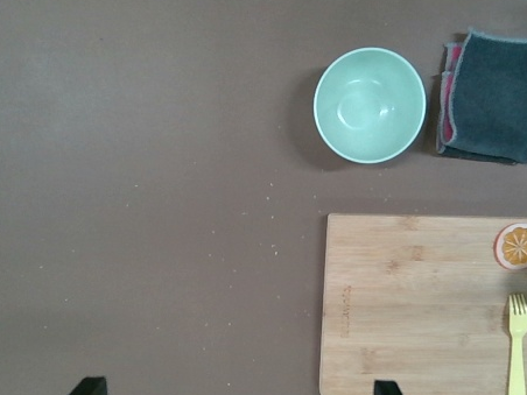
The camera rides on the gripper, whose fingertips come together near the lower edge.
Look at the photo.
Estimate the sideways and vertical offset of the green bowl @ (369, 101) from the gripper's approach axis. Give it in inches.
4.8 to the right, then 6.3 up
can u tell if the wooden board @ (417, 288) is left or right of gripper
right
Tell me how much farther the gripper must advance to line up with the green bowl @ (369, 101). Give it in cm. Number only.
37.4
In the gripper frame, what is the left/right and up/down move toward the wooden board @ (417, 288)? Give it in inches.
7.5 to the right, then 2.4 down
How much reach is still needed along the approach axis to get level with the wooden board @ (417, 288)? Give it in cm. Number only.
38.7
